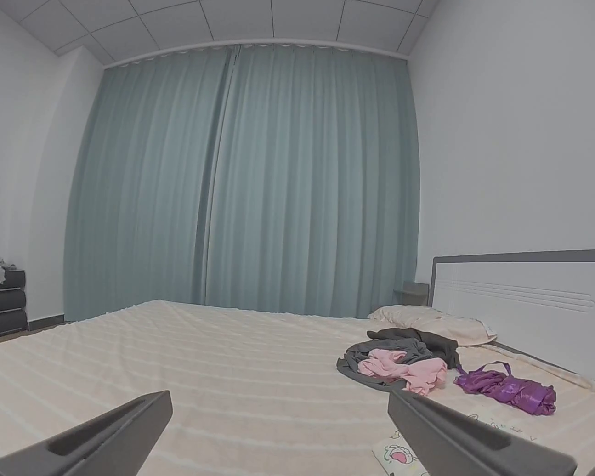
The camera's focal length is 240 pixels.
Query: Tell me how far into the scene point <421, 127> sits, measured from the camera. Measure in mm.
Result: 1954 mm, roughly.
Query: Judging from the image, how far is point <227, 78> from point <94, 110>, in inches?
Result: Best guess: 60.1 in.
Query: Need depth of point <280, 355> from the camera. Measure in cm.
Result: 74.3 cm from the camera.
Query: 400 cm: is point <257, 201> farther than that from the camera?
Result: No.
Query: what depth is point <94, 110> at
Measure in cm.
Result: The camera is 195.7 cm from point <94, 110>.
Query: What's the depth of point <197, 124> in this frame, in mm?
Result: Point <197, 124> sits about 1943 mm away.
